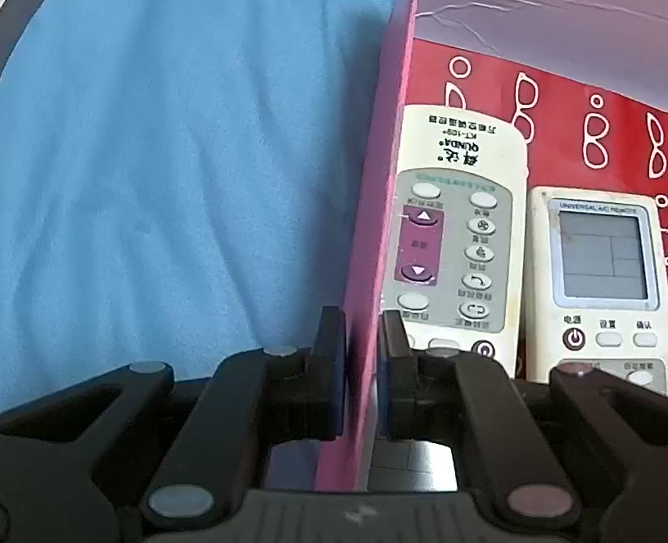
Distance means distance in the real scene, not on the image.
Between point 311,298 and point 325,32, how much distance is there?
0.437 feet

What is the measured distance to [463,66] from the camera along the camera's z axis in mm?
253

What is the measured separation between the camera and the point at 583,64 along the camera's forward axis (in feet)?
0.868

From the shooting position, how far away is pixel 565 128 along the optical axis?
25.5cm

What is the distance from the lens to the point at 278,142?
251 mm

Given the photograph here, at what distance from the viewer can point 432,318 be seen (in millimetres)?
188

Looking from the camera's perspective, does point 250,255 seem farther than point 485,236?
Yes

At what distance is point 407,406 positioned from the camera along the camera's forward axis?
0.320ft

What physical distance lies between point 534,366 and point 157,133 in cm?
17.3

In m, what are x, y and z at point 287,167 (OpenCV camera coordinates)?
(-0.019, -0.042, 0.247)

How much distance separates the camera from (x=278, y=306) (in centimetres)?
22.5

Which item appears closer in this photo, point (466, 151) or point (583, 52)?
point (466, 151)

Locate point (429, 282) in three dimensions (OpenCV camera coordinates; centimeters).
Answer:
(3.0, 0.4, 19.1)

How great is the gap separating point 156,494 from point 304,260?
0.564 feet

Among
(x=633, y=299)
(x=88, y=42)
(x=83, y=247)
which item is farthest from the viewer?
(x=88, y=42)

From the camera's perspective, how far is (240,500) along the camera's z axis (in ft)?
0.217

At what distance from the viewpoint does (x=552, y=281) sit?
0.191 meters

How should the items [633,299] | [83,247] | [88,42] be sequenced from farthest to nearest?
[88,42], [83,247], [633,299]

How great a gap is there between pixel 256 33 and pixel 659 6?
0.189 metres

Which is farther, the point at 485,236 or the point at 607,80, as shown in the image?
the point at 607,80

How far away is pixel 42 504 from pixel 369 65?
0.252 m

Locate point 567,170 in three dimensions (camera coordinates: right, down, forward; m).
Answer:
(0.102, -0.042, 0.250)

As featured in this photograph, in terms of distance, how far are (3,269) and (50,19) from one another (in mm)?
127
